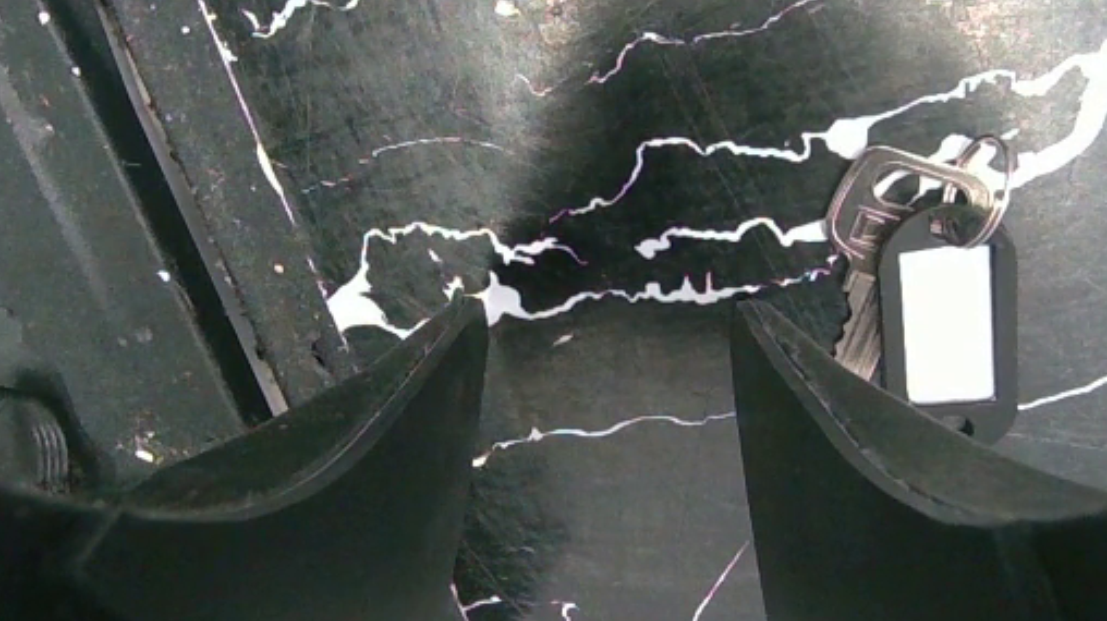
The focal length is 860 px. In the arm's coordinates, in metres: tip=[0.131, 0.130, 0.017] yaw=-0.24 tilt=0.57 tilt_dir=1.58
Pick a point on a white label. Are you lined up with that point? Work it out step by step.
White label: at (946, 284)
Spot straight below the gripper: (613, 303)
Gap right in the image ≈ 0.056 m
Gap up in the image ≈ 0.010 m
Image right, in the arm's axes = (cos(yaw), sin(yaw)) = (cos(-0.24), sin(-0.24)) = (0.971, -0.238)
Image up, in the arm's axes = (-sin(yaw), cos(yaw)) = (0.238, 0.971)
Move = gap right × image right + gap up × image up = 0.056 × (0.971, -0.238) + 0.010 × (0.238, 0.971) = (0.057, -0.004) m
Goal = tip + move = (0.131, 0.130) + (0.057, -0.004) = (0.188, 0.126) m
Length of the move = √(0.057² + (-0.004)²) = 0.057 m
Lined up (within 0.02 m)? 0.057 ≥ 0.02, so no
